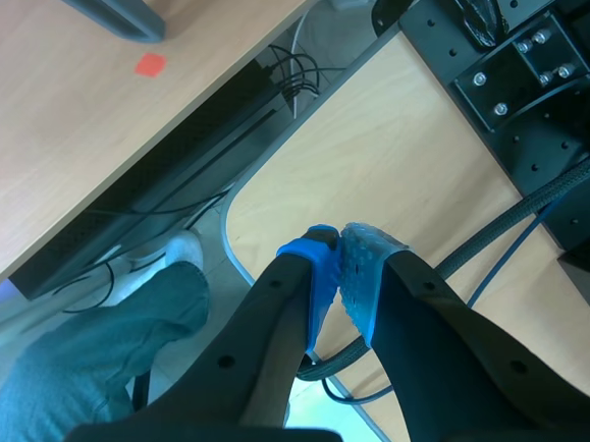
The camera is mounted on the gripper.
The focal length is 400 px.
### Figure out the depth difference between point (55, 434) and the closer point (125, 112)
About 26.2cm.

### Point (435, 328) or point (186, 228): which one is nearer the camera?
Point (435, 328).

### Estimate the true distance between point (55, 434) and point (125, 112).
About 55.9cm.

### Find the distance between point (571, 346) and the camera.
About 36.6cm.

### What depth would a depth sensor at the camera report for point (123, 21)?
About 31.0cm.

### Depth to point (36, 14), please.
About 36.2cm.

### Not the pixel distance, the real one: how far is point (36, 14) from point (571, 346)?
About 57.7cm.

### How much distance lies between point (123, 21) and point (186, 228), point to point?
About 82.7cm.

